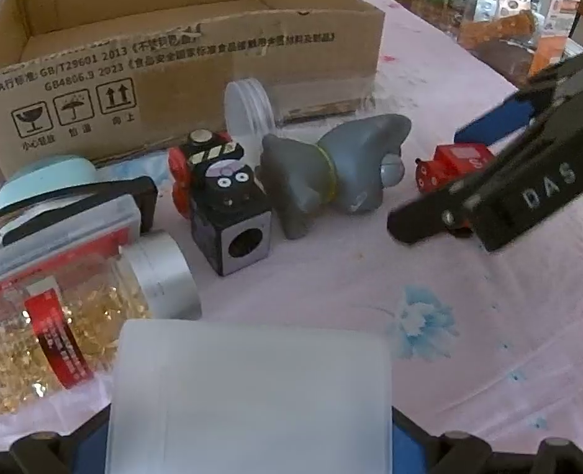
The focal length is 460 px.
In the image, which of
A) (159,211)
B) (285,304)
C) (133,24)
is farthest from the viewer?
(133,24)

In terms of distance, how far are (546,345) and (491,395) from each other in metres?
0.046

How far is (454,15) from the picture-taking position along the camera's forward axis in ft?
1.731

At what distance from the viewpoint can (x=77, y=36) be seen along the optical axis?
37.1 centimetres

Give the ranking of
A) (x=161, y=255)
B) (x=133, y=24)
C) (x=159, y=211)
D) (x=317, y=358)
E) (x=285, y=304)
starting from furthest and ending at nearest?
(x=133, y=24) > (x=159, y=211) > (x=285, y=304) > (x=161, y=255) > (x=317, y=358)

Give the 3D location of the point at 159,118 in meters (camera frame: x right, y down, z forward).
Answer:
(-0.073, -0.069, 0.250)

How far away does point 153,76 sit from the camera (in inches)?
9.08

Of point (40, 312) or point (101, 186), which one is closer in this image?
point (40, 312)

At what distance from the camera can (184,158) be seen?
193 mm

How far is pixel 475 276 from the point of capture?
222mm

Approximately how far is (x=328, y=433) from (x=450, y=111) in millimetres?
286

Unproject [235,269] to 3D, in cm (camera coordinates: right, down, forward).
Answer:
(-2.5, 1.4, 20.8)

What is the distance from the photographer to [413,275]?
0.714 ft

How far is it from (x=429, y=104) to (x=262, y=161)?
0.182m

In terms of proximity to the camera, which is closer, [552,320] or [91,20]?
[552,320]

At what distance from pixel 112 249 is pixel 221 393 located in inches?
2.83

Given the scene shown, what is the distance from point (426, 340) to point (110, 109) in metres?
0.198

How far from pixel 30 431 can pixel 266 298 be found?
0.115 meters

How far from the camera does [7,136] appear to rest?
21.3 centimetres

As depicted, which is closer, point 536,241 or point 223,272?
point 223,272

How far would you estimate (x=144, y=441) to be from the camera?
113mm

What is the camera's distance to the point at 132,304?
0.153 m

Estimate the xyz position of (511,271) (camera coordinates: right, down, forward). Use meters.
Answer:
(0.117, 0.015, 0.227)
